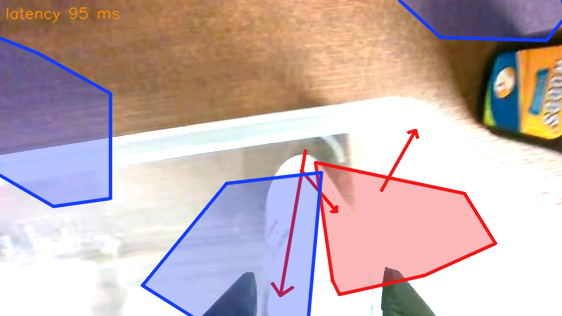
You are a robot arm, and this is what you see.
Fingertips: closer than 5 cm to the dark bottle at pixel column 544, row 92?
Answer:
no
